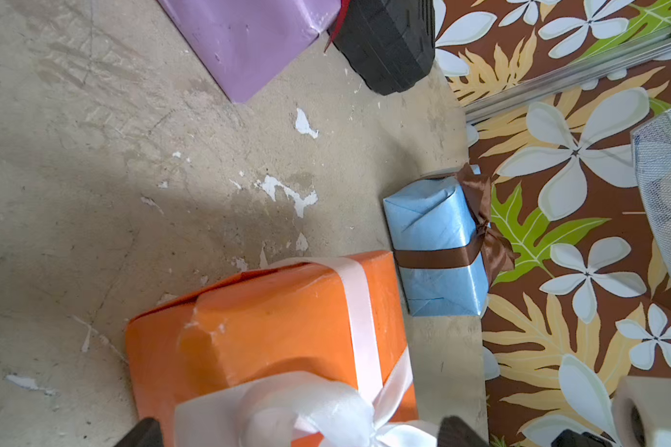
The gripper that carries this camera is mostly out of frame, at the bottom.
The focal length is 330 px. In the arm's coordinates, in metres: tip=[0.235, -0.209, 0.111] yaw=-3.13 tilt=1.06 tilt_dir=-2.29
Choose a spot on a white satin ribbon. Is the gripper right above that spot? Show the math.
White satin ribbon: at (247, 420)
Going straight down, the gripper lands at: (282, 431)
Gap right in the picture ≈ -0.006 m
Gap up in the picture ≈ 0.003 m
Picture right, in the arm's axes = (cos(yaw), sin(yaw)) = (cos(-3.13), sin(-3.13)) = (-1.000, -0.012)
Picture up, in the arm's axes = (-sin(yaw), cos(yaw)) = (0.012, -1.000)
Move = gap right * picture right + gap up * picture up = -0.006 * (-1.000, -0.012) + 0.003 * (0.012, -1.000) = (0.006, -0.003) m
New position = tip + move = (0.235, -0.209) + (0.006, -0.003) = (0.241, -0.212) m
Length of the move = sqrt(0.006^2 + (-0.003)^2) = 0.007 m
Lined up (within 0.02 m)? 0.007 < 0.02, so yes
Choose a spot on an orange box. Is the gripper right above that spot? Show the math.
Orange box: at (267, 323)
Going straight down, the gripper lands at: (282, 431)
Gap right in the picture ≈ 0.004 m
Gap up in the picture ≈ 0.031 m
Picture right, in the arm's axes = (cos(yaw), sin(yaw)) = (cos(-3.13), sin(-3.13)) = (-1.000, -0.012)
Picture up, in the arm's axes = (-sin(yaw), cos(yaw)) = (0.012, -1.000)
Move = gap right * picture right + gap up * picture up = 0.004 * (-1.000, -0.012) + 0.031 * (0.012, -1.000) = (-0.004, -0.031) m
New position = tip + move = (0.235, -0.209) + (-0.004, -0.031) = (0.231, -0.240) m
Length of the move = sqrt((-0.004)^2 + (-0.031)^2) = 0.031 m
Lined up (within 0.02 m)? 0.031 >= 0.02, so no
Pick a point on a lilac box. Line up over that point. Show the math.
Lilac box: at (247, 14)
Going straight down, the gripper lands at: (282, 431)
Gap right in the picture ≈ 0.007 m (as if seen from straight overhead; perspective puts the point's pixel left of the landing spot)
Gap up in the picture ≈ 0.180 m
Picture right, in the arm's axes = (cos(yaw), sin(yaw)) = (cos(-3.13), sin(-3.13)) = (-1.000, -0.012)
Picture up, in the arm's axes = (-sin(yaw), cos(yaw)) = (0.012, -1.000)
Move = gap right * picture right + gap up * picture up = 0.007 * (-1.000, -0.012) + 0.180 * (0.012, -1.000) = (-0.005, -0.180) m
New position = tip + move = (0.235, -0.209) + (-0.005, -0.180) = (0.230, -0.389) m
Length of the move = sqrt((-0.005)^2 + (-0.180)^2) = 0.180 m
Lined up already (within 0.02 m)? 0.180 >= 0.02, so no
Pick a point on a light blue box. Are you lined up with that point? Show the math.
Light blue box: at (429, 216)
Going straight down, the gripper lands at: (282, 431)
Gap right in the picture ≈ 0.245 m
Gap up in the picture ≈ 0.139 m
Picture right, in the arm's axes = (cos(yaw), sin(yaw)) = (cos(-3.13), sin(-3.13)) = (-1.000, -0.012)
Picture up, in the arm's axes = (-sin(yaw), cos(yaw)) = (0.012, -1.000)
Move = gap right * picture right + gap up * picture up = 0.245 * (-1.000, -0.012) + 0.139 * (0.012, -1.000) = (-0.243, -0.142) m
New position = tip + move = (0.235, -0.209) + (-0.243, -0.142) = (-0.008, -0.351) m
Length of the move = sqrt((-0.243)^2 + (-0.142)^2) = 0.281 m
Lined up (within 0.02 m)? 0.281 >= 0.02, so no
